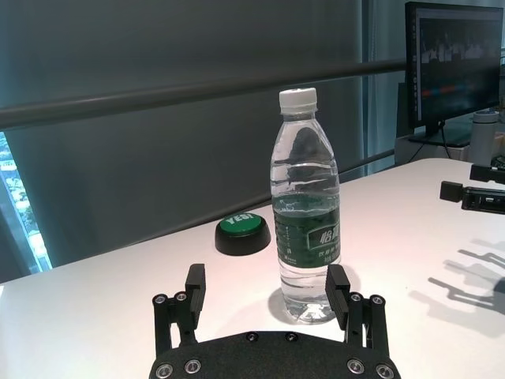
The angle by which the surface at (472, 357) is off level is 0 deg.
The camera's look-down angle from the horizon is 20 deg.
